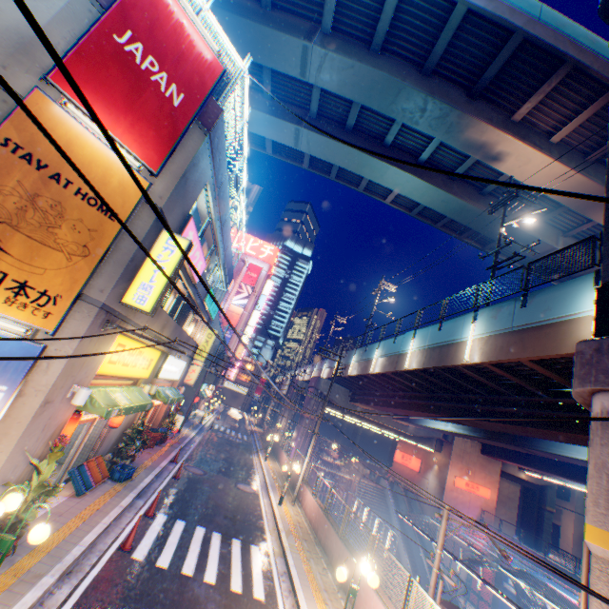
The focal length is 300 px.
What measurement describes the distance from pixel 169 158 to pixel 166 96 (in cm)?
155

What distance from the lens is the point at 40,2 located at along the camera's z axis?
6449 mm

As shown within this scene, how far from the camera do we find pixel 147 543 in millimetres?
9477

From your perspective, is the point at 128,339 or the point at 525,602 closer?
the point at 128,339

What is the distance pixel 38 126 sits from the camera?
6.73 feet

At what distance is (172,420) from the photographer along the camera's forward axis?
70.2 feet

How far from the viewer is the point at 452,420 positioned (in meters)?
19.1

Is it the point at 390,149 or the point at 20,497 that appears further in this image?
the point at 390,149

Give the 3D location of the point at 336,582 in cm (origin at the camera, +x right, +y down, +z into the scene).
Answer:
(115, 1008, 1103)

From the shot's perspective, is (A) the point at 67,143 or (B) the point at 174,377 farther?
(B) the point at 174,377

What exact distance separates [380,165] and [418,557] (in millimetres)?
36373

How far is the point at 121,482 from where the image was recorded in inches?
484

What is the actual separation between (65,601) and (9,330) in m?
5.87

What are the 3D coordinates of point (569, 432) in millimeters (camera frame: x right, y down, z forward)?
(9886, 4774, 11359)

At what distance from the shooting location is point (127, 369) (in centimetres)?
1135

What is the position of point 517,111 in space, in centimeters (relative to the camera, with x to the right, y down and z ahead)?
(1206, -1093, 1727)

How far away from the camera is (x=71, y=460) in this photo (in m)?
10.5

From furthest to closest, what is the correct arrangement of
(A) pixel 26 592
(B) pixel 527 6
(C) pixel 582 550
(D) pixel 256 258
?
1. (D) pixel 256 258
2. (B) pixel 527 6
3. (C) pixel 582 550
4. (A) pixel 26 592

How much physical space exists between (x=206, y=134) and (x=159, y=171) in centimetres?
226

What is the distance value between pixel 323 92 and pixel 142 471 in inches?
971

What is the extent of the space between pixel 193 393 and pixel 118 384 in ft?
74.6

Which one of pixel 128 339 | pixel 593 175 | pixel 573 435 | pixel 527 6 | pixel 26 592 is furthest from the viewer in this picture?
pixel 593 175

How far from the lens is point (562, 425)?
11.7 m
